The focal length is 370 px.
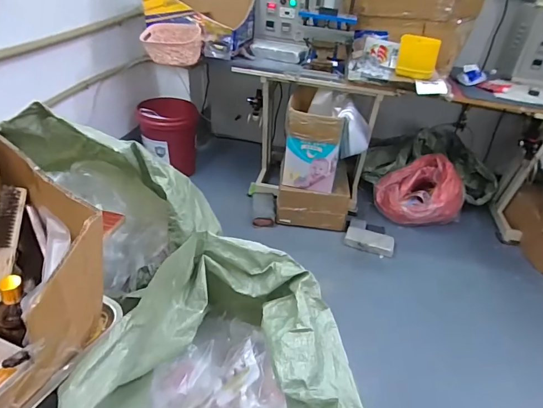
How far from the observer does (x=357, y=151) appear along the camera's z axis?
1.546m

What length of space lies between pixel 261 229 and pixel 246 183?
368 mm

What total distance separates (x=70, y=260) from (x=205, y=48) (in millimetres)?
1422

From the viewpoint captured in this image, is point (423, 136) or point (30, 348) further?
point (423, 136)

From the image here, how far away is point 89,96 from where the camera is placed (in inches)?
64.01

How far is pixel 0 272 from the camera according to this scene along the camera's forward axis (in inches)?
19.13

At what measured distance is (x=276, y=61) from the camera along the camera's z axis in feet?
5.450

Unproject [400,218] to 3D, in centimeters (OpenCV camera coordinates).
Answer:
(62.4, 6.9, 175.1)

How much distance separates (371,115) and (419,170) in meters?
0.398

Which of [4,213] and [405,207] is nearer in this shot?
[4,213]

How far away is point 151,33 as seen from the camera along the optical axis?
160.9 cm

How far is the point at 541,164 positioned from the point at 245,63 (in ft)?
4.473

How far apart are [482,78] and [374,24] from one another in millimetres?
572

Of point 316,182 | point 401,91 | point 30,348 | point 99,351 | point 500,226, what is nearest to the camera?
point 30,348

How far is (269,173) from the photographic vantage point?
214.9 cm

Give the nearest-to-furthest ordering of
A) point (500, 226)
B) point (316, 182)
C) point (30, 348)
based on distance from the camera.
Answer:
point (30, 348)
point (316, 182)
point (500, 226)

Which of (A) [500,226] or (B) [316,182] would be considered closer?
(B) [316,182]

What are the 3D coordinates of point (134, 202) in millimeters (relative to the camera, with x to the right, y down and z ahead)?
(-314, -3, 868)

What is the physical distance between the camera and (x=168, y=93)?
209.4cm

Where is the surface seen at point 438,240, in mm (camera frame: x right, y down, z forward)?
(817, 179, 1770)

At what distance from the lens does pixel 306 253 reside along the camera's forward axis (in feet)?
5.719

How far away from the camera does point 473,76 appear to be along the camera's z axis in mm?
1647

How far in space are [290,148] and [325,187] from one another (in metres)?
0.236
